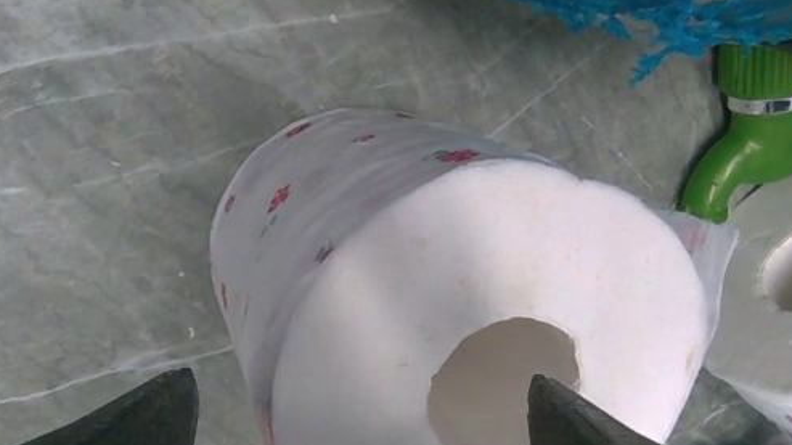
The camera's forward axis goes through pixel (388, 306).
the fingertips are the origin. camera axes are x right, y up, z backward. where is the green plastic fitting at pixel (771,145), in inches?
6.4, 3.3, -5.2
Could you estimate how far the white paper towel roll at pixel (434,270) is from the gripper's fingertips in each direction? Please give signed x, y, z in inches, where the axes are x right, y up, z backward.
0.6, 1.0, 0.3
